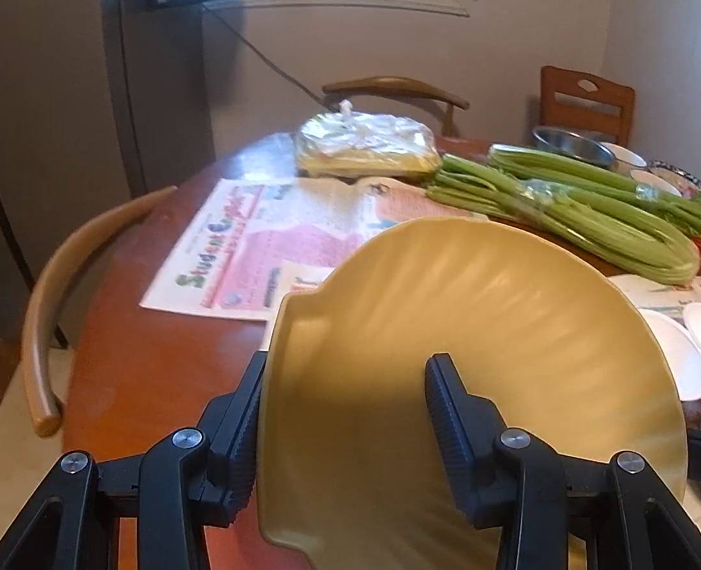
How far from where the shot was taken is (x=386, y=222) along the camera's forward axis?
0.464 m

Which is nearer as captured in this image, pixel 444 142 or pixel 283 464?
pixel 283 464

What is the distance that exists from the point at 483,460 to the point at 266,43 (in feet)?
4.609

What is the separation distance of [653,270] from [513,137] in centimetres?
117.6

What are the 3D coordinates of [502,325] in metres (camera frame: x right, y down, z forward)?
(0.056, 0.015, 0.140)

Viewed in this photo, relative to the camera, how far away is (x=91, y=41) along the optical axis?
1.765 ft

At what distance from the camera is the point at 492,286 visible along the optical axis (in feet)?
0.468

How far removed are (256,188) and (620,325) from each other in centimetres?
48.4

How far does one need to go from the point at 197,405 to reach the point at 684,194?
0.847 m

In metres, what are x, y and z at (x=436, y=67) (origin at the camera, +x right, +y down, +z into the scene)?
(0.307, -0.765, 1.234)

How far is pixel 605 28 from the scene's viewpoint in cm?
109.1

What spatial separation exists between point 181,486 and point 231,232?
1.337ft

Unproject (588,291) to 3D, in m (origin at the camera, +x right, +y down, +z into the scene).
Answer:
(0.092, 0.004, 0.135)

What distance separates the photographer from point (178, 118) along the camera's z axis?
3.270 ft

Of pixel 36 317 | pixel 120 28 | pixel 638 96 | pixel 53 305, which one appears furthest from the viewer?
pixel 638 96

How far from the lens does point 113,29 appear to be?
0.564 metres

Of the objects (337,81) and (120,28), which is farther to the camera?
(337,81)

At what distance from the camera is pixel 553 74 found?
1052 millimetres

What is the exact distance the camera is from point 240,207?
0.489 meters

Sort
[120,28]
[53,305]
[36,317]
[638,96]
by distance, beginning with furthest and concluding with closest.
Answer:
[638,96]
[120,28]
[53,305]
[36,317]

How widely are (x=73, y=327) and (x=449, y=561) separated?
4.579ft

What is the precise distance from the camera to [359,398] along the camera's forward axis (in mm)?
121
